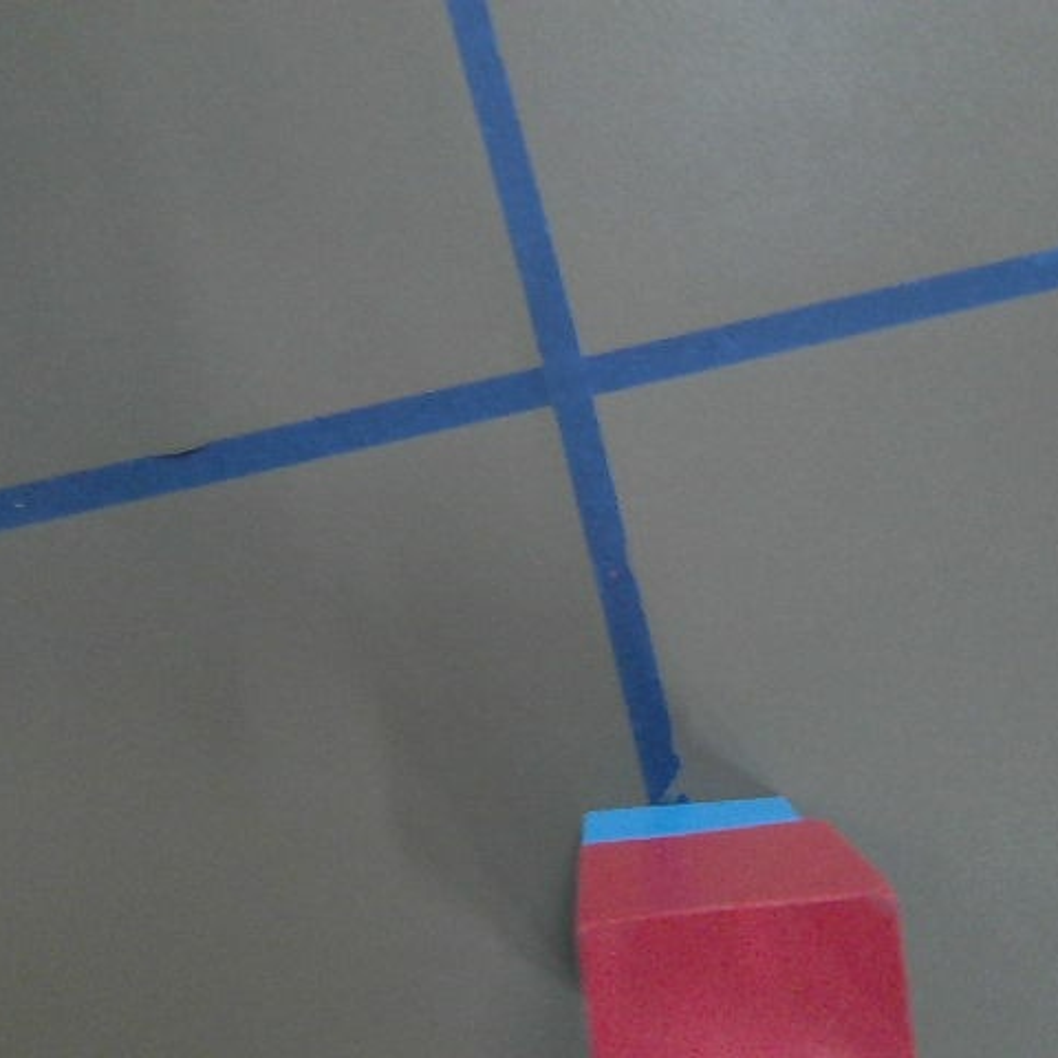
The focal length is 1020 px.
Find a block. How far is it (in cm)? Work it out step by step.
Pixel: (735, 931)
Edges: (578, 927), (900, 927)
Apparent span = 900 - 578 = 322 px
Actual span ≈ 5.0 cm
Depth = focal length · actual span / apparent span = 1020 · 5.0 / 322 = 15.8 cm
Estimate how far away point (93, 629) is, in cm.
24.7
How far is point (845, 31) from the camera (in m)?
0.26
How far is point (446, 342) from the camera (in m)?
0.25
